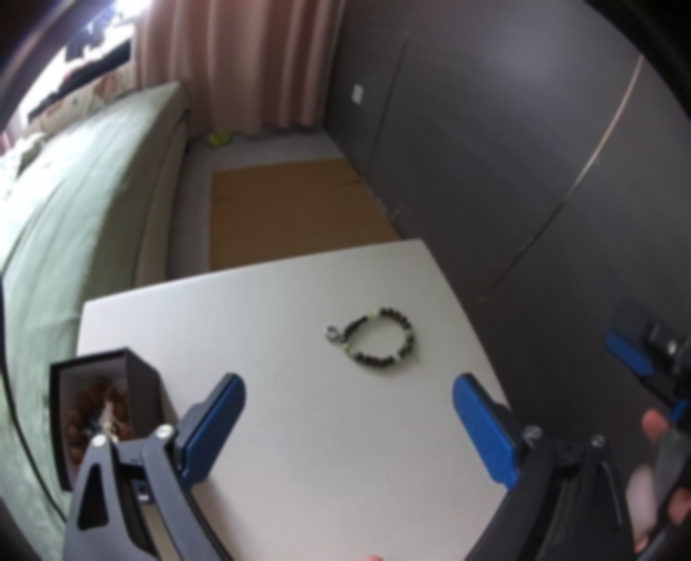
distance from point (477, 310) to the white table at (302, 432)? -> 0.629m
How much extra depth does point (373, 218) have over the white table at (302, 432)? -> It's 0.807m farther away.
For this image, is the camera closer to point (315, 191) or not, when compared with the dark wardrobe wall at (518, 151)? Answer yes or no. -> No
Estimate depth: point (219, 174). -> Maybe 1.024m.
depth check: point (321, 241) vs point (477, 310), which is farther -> Point (321, 241) sits farther back.
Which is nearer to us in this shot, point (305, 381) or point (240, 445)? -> Point (240, 445) is closer to the camera.
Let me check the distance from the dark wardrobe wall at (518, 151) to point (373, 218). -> approx 0.639m
